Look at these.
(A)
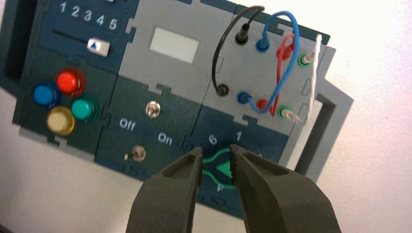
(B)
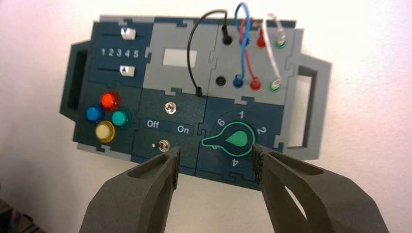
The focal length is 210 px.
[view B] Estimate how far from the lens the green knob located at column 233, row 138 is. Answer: 9.6 inches
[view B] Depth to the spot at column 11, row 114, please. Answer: 18.5 inches
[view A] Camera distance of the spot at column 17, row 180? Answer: 13.9 inches
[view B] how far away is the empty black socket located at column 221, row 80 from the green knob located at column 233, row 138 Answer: 3.1 inches
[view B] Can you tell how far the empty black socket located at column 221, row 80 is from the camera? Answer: 10.7 inches
